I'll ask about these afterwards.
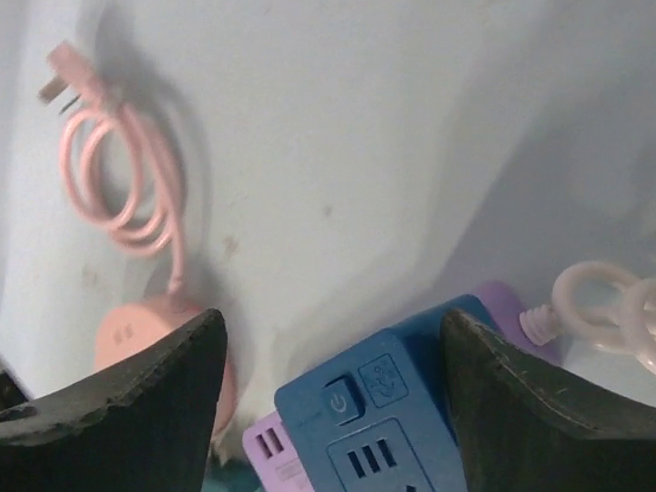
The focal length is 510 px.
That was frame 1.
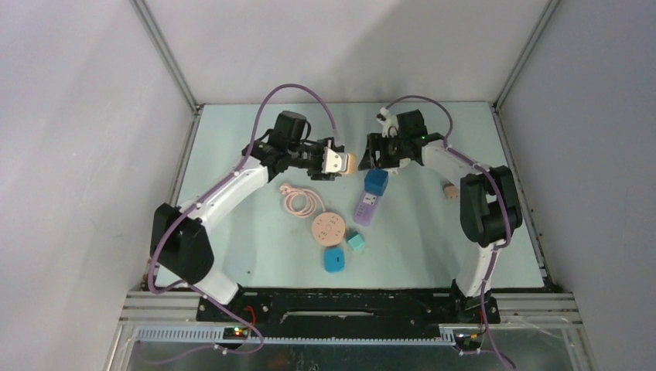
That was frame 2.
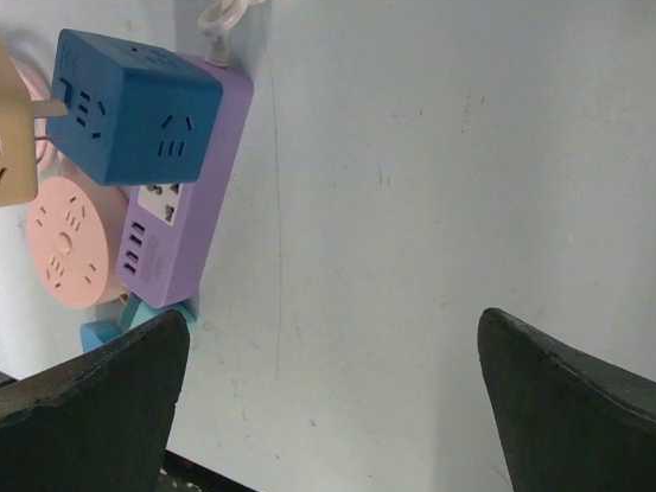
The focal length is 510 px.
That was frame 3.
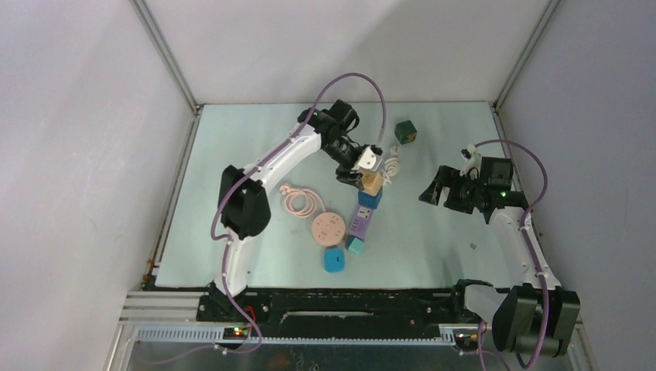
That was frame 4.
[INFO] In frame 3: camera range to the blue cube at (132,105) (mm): 237
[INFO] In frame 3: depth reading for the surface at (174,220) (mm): 316
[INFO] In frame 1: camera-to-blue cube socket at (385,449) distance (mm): 145
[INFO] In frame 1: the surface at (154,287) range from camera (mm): 340
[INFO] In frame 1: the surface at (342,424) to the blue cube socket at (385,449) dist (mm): 15
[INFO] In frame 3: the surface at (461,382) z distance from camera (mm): 269
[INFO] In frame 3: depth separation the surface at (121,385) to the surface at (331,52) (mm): 170
